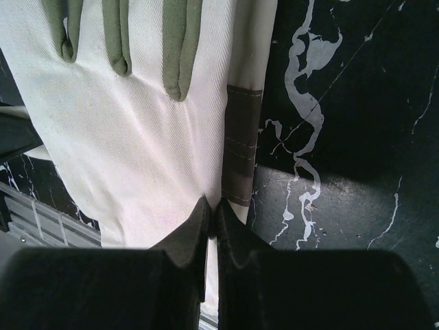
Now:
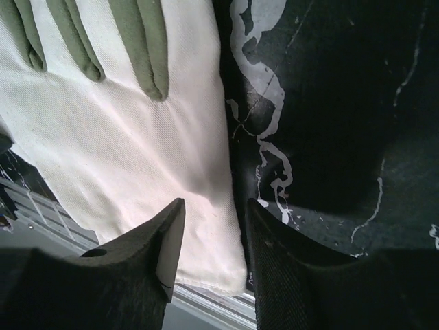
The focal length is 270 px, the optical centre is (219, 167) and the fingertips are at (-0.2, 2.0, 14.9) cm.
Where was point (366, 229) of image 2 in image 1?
[381, 241]
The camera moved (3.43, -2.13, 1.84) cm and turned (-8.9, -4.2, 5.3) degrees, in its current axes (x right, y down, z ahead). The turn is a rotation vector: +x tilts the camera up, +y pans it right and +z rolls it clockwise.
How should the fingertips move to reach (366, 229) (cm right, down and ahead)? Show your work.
Same point in image 1: (381, 241)
Lens distortion: small
With the camera's turn undone = (381, 241) rotated by (8.9, 4.2, -5.3) degrees = (409, 184)
Disparity in y = 184 - 229 = -45 px
Pixels from centre = 184 - 167 = 17 px
Depth = (focal length * move down - pixels from centre * move ahead) / disparity = (270 * (-2.13) - 17 * 1.84) / (-45) = (-575.1 - 31.28) / (-45) = -606.38 / (-45) = 13.5 cm
Right of the camera = (x - centre x) * depth / focal length = (366 - 219) * 13.5 / 270 = 7.3 cm
Down from the camera = (y - centre y) * depth / focal length = (229 - 167) * 13.5 / 270 = 3.1 cm
Offset = (right, down, depth) - fingertips = (7.3, 3.1, 13.5) - (-0.2, 2.0, 14.9) = (7.5, 1.1, -1.4) cm
Between the fingers? no
